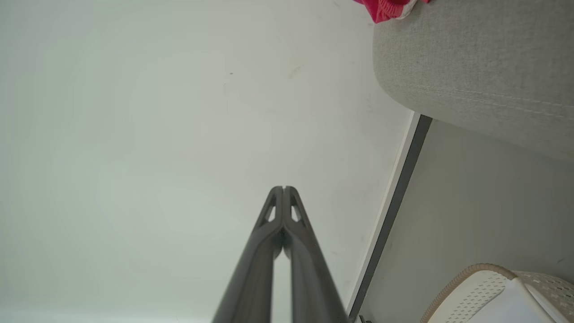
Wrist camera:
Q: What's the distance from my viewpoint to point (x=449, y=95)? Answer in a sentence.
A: The range from the camera to point (x=449, y=95) is 217 mm.
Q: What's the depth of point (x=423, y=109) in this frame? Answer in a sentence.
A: Looking through the camera, point (x=423, y=109) is about 289 mm away.
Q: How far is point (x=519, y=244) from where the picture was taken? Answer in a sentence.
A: The depth of point (x=519, y=244) is 407 mm.
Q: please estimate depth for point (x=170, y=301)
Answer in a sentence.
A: The estimated depth of point (x=170, y=301) from the camera is 922 mm.
